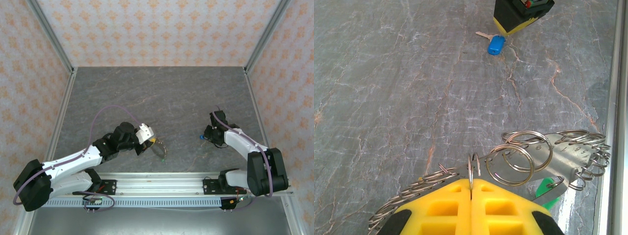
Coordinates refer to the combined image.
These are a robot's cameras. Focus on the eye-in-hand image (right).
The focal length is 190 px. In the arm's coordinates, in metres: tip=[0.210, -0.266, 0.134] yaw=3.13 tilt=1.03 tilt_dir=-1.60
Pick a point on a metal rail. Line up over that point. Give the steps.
Metal rail: pixel (620, 98)
Spot straight below the gripper: (469, 217)
Gap right in the image ≈ 0.221 m
Gap up in the image ≈ 0.155 m
Image right, in the arm's axes = (cos(yaw), sin(yaw)) = (cos(3.13), sin(3.13)) = (-1.000, 0.012)
Image up, in the arm's axes = (-sin(yaw), cos(yaw)) = (-0.012, -1.000)
Move = gap right * image right + gap up * image up = 0.221 * (-1.000, 0.012) + 0.155 * (-0.012, -1.000) = (-0.223, -0.152) m
Goal = tip + move = (0.210, -0.266) + (-0.223, -0.152) = (-0.013, -0.418) m
Distance to move = sqrt((-0.223)^2 + (-0.152)^2) = 0.270 m
Lined up already (within 0.02 m)? 0.270 >= 0.02, so no
